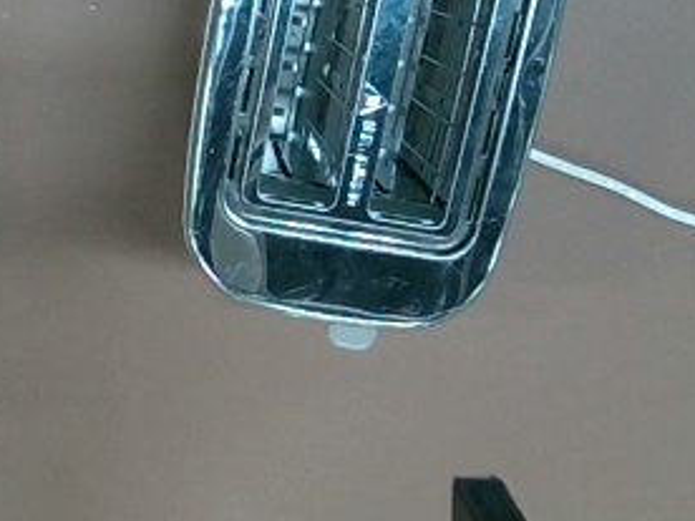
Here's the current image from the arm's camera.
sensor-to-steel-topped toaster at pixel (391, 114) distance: 45 cm
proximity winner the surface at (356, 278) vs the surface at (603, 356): the surface at (356, 278)
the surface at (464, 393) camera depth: 69 cm
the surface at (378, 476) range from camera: 70 cm
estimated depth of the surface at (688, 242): 68 cm
